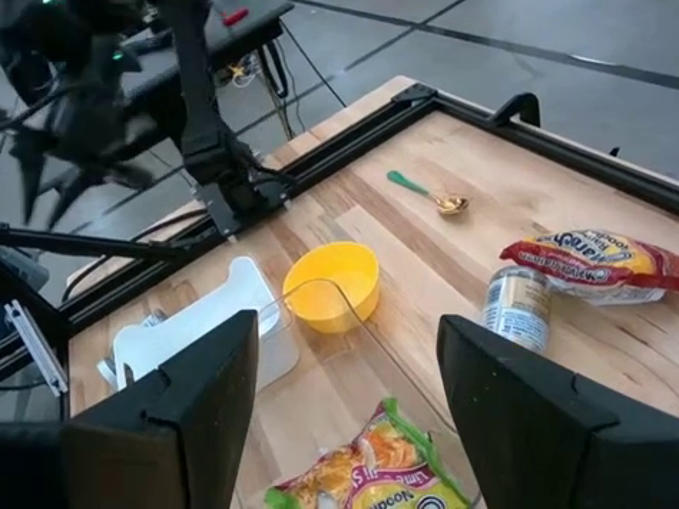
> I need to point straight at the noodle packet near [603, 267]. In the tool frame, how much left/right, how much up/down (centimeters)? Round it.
Right 25 centimeters, then down 10 centimeters
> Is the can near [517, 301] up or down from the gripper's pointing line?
Down
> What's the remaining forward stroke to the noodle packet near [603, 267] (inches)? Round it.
11 inches
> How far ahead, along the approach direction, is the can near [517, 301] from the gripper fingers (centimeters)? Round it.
29 centimeters
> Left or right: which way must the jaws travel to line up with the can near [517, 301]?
Right
